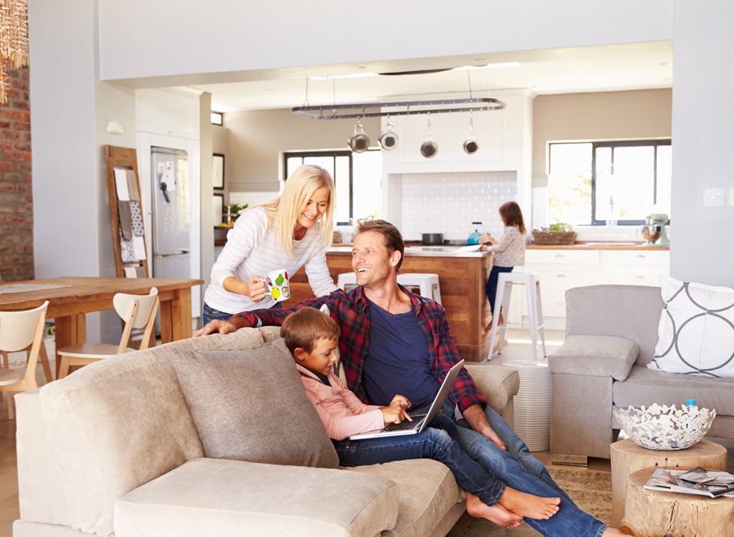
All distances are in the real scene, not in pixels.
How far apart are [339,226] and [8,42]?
6.42 meters

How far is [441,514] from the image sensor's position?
7.53ft

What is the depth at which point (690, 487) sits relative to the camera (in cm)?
239

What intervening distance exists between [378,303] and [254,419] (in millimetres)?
957

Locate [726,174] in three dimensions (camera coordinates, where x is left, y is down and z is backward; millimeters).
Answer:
(-2013, -525, -4552)

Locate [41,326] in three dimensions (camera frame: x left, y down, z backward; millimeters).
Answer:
(1611, 290, -4047)

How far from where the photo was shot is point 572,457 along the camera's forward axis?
3817 millimetres

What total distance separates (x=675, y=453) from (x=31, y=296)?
3284 mm

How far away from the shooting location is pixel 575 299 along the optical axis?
4.39 metres

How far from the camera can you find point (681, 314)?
12.9 ft

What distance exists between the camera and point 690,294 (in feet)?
13.0

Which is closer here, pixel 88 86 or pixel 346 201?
pixel 88 86

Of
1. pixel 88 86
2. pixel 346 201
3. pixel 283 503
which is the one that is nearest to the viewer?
pixel 283 503

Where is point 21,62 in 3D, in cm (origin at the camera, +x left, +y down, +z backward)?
(167, -99, -395)

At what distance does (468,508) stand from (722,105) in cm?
313

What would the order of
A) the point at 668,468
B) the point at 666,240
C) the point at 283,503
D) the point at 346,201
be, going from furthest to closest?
the point at 346,201 → the point at 666,240 → the point at 668,468 → the point at 283,503

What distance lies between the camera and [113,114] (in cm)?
651

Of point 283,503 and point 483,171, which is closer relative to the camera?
point 283,503

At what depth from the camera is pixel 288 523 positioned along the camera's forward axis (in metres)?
1.72

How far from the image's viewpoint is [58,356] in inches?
204

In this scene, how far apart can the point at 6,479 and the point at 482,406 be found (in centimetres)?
216

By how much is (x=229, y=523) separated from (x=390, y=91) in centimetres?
764
